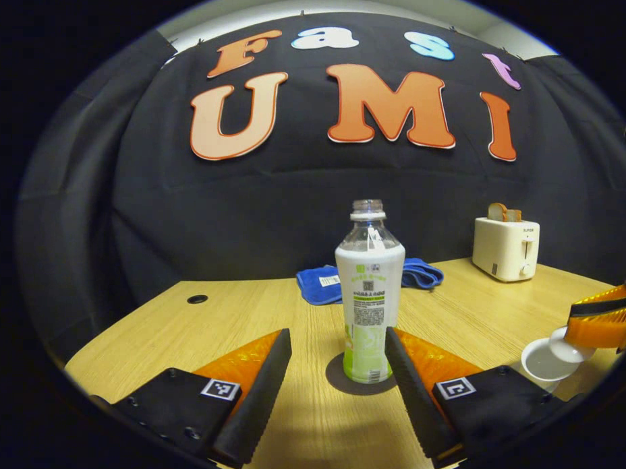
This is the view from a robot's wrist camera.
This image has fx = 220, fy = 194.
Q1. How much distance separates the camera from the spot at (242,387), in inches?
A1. 2.7 inches

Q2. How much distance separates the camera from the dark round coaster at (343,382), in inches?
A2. 7.1 inches

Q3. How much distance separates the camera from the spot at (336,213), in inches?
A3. 19.7 inches

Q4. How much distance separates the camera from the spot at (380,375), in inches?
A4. 6.6 inches

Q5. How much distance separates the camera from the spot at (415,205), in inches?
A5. 19.3 inches

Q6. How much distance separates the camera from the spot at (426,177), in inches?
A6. 18.7 inches

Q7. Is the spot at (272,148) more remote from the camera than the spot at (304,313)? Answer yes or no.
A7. yes

